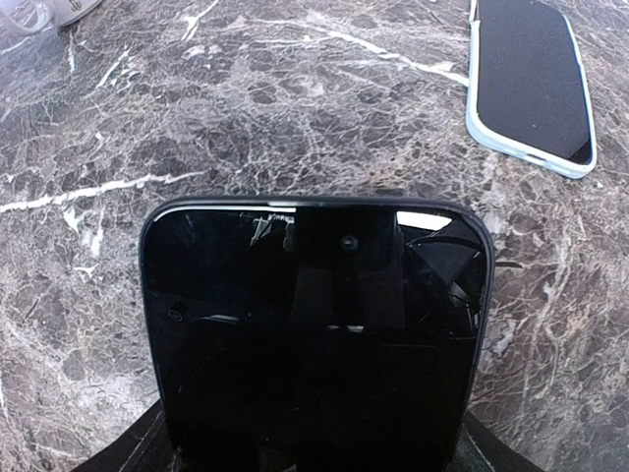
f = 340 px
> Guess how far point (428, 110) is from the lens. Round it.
6 in.
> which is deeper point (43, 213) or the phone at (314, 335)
Point (43, 213).
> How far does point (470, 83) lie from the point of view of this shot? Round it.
6 in.
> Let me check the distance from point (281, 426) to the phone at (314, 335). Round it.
1 in.
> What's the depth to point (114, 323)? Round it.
5 in.
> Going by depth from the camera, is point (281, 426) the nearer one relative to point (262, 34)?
Yes.
